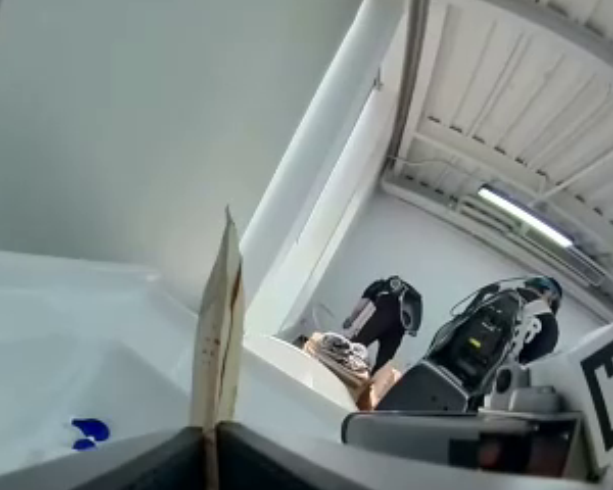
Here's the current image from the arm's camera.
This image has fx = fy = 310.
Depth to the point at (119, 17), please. Roughly 0.39 m
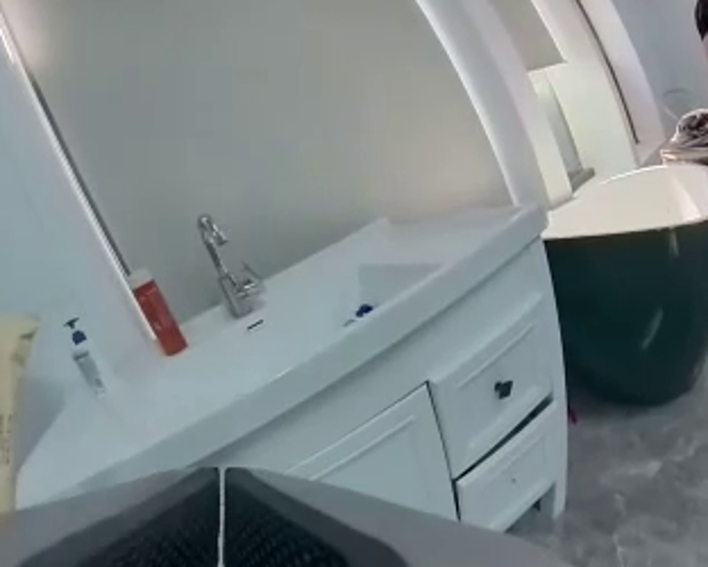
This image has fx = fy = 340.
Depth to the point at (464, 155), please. Roughly 1.44 m
